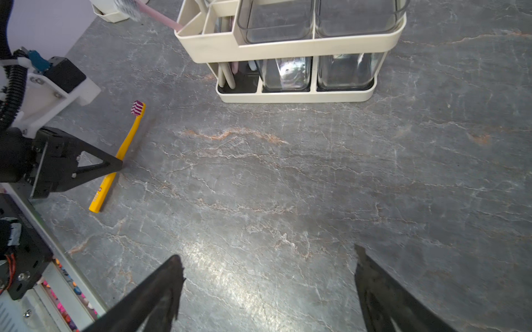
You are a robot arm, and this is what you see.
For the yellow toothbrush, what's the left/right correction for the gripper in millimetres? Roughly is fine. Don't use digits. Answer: left: two hundred twenty-nine millimetres
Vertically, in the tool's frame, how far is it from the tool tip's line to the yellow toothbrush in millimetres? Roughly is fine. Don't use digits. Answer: up: twenty-two millimetres
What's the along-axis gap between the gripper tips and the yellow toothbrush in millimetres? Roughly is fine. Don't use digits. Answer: two hundred seventy millimetres
